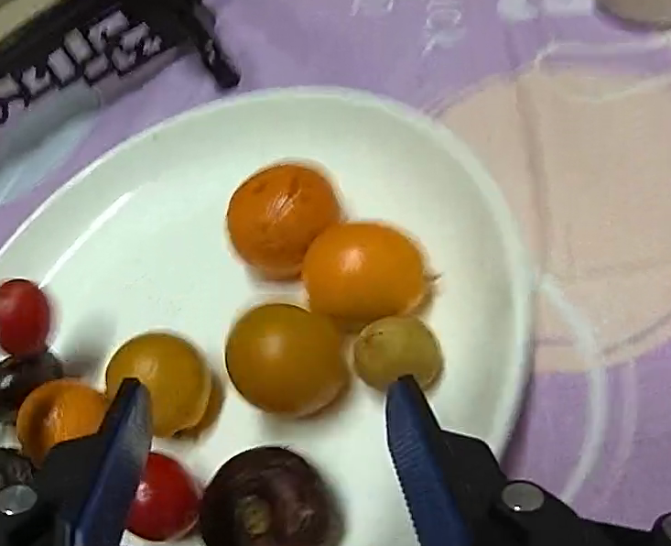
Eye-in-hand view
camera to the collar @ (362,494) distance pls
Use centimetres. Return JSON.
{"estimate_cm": null}
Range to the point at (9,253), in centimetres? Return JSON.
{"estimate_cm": 25.8}
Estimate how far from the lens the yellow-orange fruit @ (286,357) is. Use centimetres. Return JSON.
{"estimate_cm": 15.9}
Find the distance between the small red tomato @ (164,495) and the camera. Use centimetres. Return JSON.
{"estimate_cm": 15.1}
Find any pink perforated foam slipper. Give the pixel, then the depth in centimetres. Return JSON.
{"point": null, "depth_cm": null}
